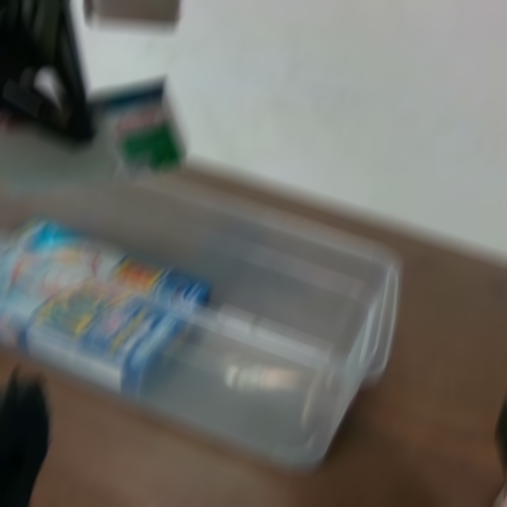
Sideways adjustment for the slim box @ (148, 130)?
Left 7.3 cm.
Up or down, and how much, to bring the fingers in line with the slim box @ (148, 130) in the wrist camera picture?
Up 2.5 cm.
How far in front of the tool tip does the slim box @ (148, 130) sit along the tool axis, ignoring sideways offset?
19.8 cm.
